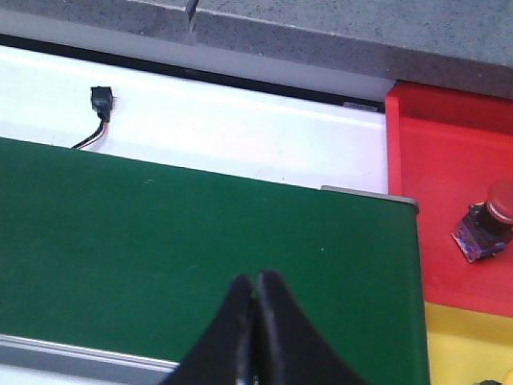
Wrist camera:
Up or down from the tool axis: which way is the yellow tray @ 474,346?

The gripper should go down.

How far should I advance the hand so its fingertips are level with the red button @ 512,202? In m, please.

Approximately 0.247 m.

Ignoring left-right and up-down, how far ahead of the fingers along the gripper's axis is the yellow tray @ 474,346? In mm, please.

Close to 212 mm.

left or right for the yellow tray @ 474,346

I'd say right.

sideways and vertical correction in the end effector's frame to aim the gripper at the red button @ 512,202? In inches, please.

It's 7.8 in right and 3.0 in down in the gripper's frame.

